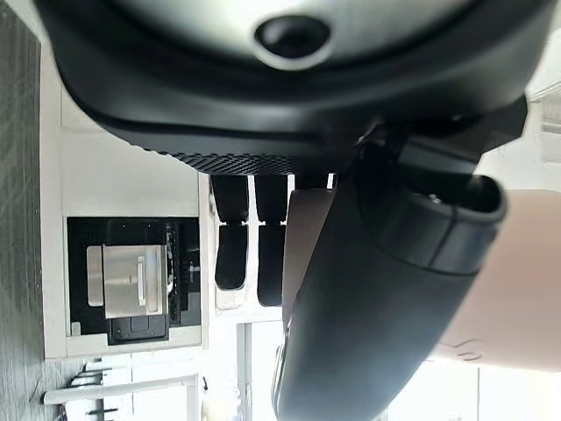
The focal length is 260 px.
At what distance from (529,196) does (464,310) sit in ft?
0.18

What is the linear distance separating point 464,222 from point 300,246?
0.06 metres

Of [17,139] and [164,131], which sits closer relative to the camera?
[164,131]

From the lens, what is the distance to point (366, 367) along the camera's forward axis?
8.7 centimetres

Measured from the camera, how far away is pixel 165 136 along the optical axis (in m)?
0.07

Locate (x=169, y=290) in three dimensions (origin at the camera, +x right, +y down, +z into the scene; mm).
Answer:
(-574, 322, 1228)

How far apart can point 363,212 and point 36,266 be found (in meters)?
1.60

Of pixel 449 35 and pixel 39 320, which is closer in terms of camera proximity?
pixel 449 35

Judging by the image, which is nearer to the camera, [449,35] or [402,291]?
[449,35]

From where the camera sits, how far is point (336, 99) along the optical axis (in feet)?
0.17

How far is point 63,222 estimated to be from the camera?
120.0 cm

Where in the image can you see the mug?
(514, 281)

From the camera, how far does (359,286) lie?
0.08 m

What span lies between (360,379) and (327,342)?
18 millimetres

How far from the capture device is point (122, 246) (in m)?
1.06

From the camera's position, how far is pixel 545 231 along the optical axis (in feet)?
0.31

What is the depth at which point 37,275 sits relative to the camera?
3.818ft

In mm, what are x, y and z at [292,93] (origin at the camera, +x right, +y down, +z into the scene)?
(0, -26, 53)
